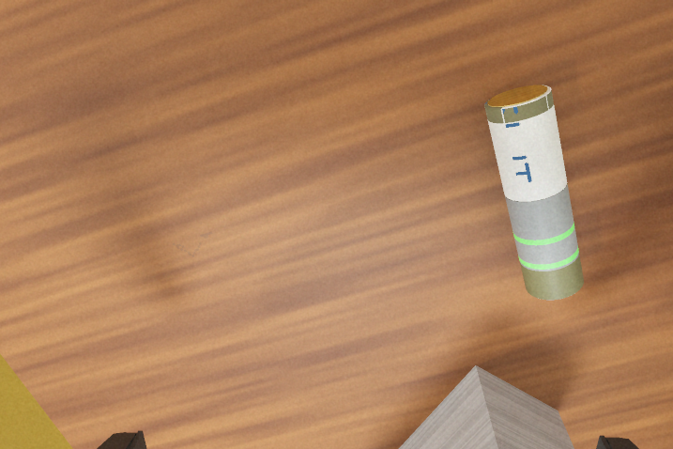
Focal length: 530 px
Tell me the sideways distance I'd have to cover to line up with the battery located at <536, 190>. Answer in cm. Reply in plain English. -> I need to move sideways to line up with the battery located at <536, 190>, and the move is 3.6 centimeters to the right.
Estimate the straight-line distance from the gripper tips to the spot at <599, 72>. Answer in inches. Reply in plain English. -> The Euclidean distance from the gripper fingertips to the spot at <599, 72> is 3.9 inches.
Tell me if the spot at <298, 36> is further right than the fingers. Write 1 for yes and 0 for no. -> 0
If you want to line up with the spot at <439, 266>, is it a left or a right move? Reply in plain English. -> To reach the spot at <439, 266>, the hand has to go right.
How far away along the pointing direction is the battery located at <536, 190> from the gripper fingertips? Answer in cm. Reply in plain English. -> For the fingertips to be even with the battery located at <536, 190>, the arm must advance 2.3 centimeters.
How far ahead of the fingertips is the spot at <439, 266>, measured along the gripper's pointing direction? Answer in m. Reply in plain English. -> Measured along the approach axis, the fingertips are short of the spot at <439, 266> by 0.037 meters.
